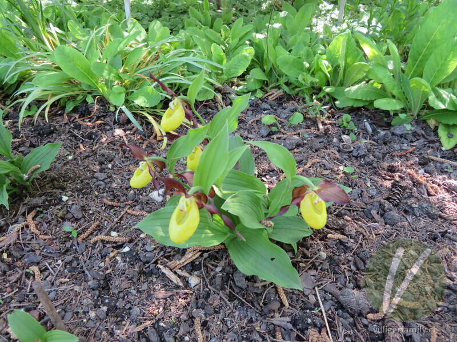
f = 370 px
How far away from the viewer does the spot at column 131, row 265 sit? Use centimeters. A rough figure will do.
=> 49 cm
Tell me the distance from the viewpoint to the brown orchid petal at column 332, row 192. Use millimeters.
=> 354 mm
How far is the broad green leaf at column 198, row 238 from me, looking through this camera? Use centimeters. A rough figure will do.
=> 43 cm
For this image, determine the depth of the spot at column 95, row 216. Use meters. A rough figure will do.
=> 0.55 m
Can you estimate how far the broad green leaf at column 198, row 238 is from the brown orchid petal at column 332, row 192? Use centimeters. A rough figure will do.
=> 16 cm
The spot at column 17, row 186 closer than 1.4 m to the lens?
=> yep
